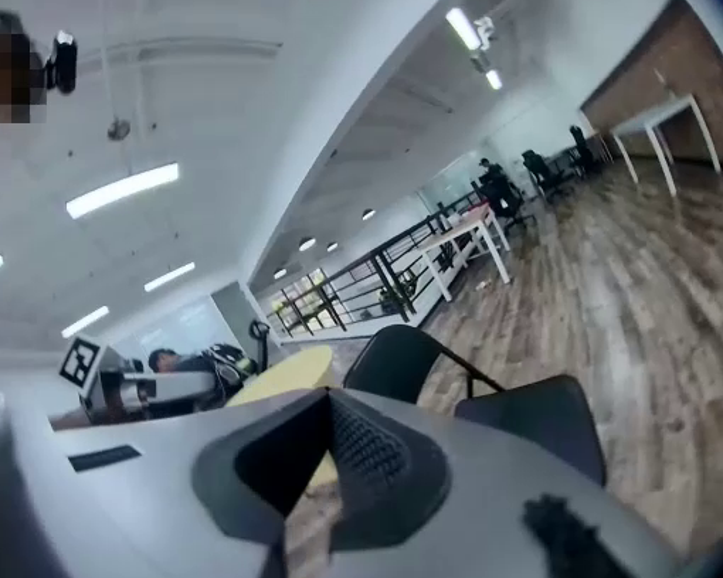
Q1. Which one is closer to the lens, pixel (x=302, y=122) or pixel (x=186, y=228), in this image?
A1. Pixel (x=302, y=122).

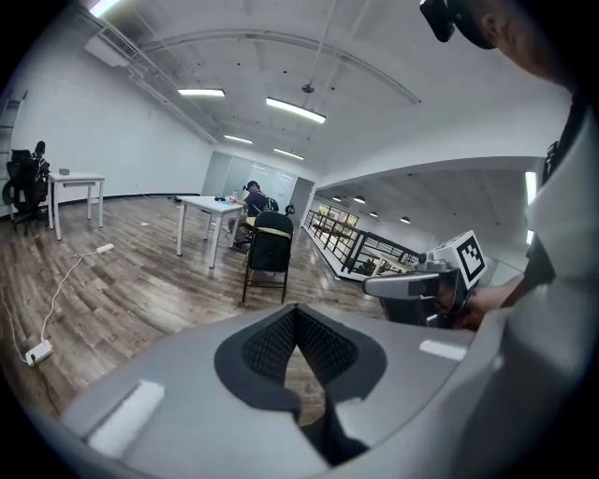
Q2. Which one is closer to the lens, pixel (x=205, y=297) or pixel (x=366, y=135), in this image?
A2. Pixel (x=205, y=297).

